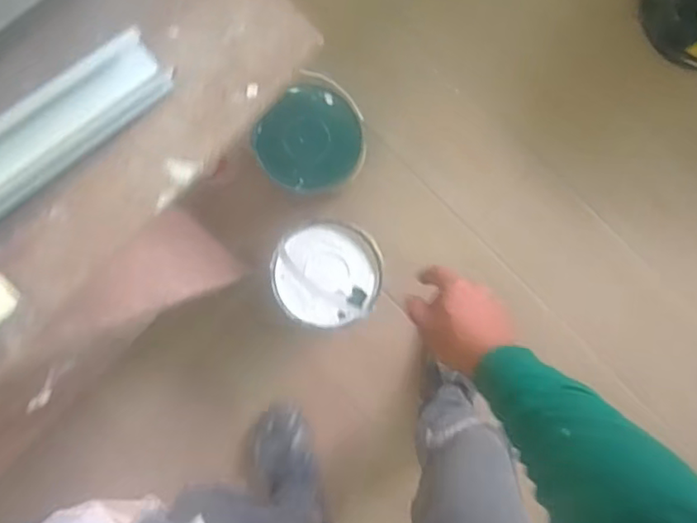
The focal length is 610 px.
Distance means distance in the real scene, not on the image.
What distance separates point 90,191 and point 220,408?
0.93 meters

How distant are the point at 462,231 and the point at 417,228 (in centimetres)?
9.2

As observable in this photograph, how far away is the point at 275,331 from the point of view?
1.27 metres

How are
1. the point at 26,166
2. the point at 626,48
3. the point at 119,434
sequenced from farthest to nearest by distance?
the point at 119,434
the point at 626,48
the point at 26,166

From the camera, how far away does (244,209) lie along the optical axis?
119.9cm

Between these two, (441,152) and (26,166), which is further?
(441,152)

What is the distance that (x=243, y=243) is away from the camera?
1.22 metres

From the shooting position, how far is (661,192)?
1.13 metres

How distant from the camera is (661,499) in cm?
34.2

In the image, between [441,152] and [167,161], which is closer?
[167,161]

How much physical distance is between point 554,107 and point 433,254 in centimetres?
38.0

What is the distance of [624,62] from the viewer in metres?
1.11

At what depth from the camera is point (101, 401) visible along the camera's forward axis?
4.007ft

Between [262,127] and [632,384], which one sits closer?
[262,127]

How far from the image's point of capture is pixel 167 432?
1.29m

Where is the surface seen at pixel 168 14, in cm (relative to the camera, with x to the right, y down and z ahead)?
(-12.1, -17.1, 43.4)

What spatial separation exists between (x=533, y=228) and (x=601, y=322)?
0.25m

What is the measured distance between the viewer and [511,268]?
1247 mm

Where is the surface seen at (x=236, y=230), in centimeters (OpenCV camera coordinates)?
(-20.5, -6.4, 120.9)

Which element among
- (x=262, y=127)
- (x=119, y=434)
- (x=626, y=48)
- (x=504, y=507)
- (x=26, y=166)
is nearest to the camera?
(x=26, y=166)

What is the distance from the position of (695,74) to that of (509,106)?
368 mm

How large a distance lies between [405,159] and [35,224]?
32.13 inches

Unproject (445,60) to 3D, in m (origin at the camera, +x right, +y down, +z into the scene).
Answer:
(0.185, -0.380, 1.121)
